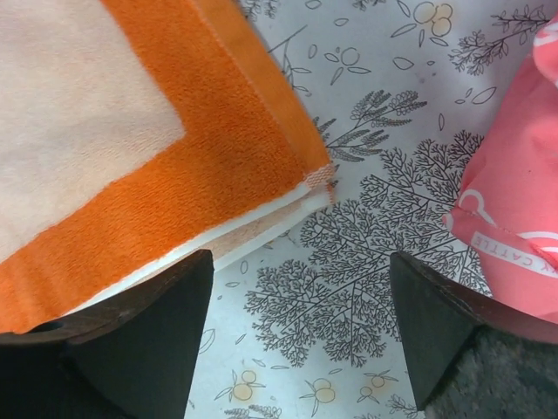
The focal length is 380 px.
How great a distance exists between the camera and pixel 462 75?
0.163 m

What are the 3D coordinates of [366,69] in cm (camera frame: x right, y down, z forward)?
(4.1, -6.5, 17.2)

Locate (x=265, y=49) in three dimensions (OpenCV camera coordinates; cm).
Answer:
(-0.6, -7.6, 18.1)

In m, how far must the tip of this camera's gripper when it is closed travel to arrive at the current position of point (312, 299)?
0.056

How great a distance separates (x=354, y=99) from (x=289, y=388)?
0.158 metres

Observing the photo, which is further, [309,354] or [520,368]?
[309,354]

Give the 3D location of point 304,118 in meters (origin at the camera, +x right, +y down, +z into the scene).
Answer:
(0.012, -0.042, 0.177)

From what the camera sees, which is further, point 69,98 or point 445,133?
point 69,98

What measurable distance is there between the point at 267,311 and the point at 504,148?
138 millimetres

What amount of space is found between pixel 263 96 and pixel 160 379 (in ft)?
0.411

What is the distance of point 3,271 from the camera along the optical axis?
228 mm

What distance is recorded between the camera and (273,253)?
19.8cm

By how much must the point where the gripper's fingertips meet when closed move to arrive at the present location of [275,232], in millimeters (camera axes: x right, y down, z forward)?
(-10, -7, 46)

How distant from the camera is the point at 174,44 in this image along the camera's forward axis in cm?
17.9

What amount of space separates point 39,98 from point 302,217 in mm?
155

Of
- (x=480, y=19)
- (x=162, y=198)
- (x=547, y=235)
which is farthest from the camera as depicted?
(x=162, y=198)

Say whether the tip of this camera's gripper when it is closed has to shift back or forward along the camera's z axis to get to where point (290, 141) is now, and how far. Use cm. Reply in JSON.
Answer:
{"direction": "forward", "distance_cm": 2.7}

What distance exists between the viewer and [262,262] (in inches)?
7.87

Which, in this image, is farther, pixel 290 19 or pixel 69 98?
pixel 69 98

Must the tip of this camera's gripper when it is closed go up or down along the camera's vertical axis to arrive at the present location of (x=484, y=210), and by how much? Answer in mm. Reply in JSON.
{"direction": "up", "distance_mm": 19}

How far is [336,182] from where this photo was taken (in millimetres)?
185

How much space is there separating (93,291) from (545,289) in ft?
0.705

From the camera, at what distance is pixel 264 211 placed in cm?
19.0

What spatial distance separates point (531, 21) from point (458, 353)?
0.488ft

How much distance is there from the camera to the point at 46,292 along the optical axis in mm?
221

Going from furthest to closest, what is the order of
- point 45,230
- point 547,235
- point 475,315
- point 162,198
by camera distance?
point 45,230 → point 162,198 → point 547,235 → point 475,315

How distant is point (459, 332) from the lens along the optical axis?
8.2 cm
